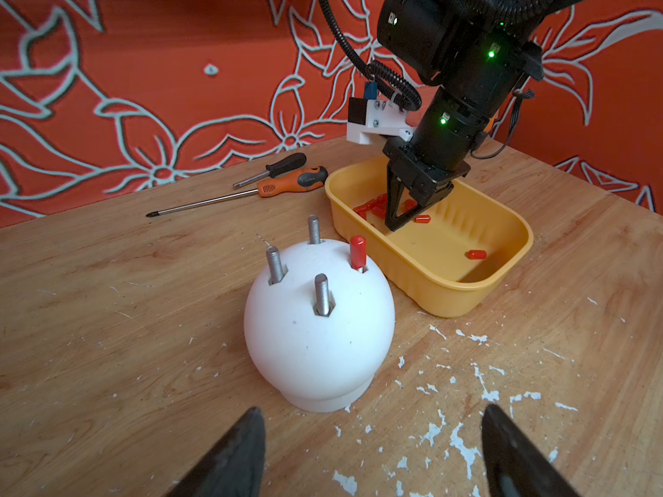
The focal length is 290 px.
### Current distance from fingertips to the red cap at (356,244) (mm)? Tell me briefly.
About 118 mm from the red cap at (356,244).

### is the gripper right of the yellow tray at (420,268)
Return a boolean.
False

### camera to the yellow tray distance pls
[mm] Tell me briefly.
283 mm or so.

